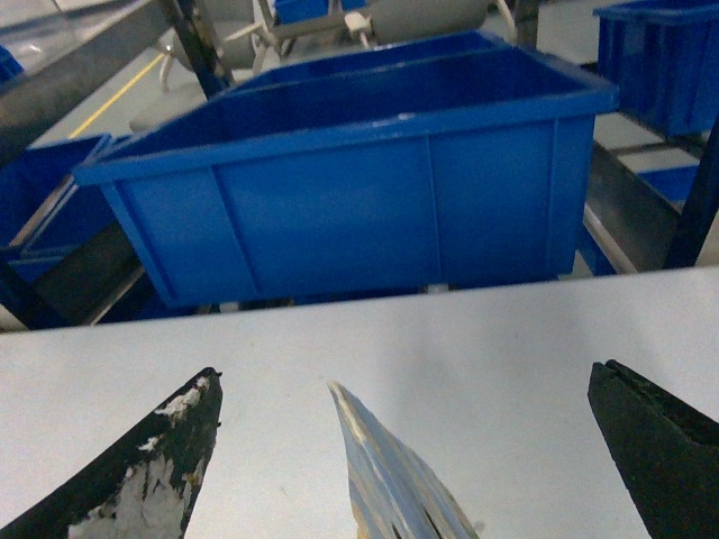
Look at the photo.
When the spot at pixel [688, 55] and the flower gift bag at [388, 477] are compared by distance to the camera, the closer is the flower gift bag at [388, 477].
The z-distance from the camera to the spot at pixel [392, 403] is 30.9 centimeters.
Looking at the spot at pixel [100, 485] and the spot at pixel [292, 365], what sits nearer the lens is the spot at pixel [100, 485].
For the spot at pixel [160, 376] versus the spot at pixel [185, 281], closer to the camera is the spot at pixel [160, 376].
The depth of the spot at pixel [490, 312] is 34.5 centimeters.
